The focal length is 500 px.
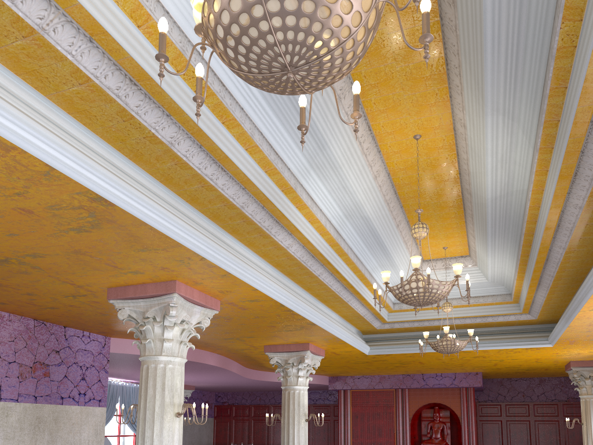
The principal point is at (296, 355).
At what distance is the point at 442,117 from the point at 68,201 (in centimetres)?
407

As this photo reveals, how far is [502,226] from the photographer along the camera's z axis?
23.9 feet

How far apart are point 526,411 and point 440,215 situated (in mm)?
11184

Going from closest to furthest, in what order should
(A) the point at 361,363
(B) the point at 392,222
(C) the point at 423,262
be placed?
(B) the point at 392,222 → (C) the point at 423,262 → (A) the point at 361,363

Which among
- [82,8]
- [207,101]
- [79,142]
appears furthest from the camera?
[207,101]

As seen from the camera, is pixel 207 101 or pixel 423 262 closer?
pixel 207 101

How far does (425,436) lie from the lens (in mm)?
16521

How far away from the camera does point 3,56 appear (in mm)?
3124

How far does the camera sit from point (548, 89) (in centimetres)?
385

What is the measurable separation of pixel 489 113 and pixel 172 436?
16.2 ft

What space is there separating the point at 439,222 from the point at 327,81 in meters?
6.83

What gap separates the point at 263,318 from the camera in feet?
26.6

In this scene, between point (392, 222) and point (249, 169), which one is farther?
point (392, 222)

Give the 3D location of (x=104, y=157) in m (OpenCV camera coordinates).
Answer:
(-1.56, -1.61, 4.02)

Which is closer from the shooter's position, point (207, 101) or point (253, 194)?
point (207, 101)

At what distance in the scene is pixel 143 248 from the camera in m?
4.93

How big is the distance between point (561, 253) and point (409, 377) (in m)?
9.89

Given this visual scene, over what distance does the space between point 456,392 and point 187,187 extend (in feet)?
42.9

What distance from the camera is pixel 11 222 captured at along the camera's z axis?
4.31m

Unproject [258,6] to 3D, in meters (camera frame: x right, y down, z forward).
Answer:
(-0.13, -1.22, 1.73)

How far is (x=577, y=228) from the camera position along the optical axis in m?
5.73

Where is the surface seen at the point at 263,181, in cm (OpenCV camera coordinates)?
(-34, -180, 512)

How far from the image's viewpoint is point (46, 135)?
10.6 ft
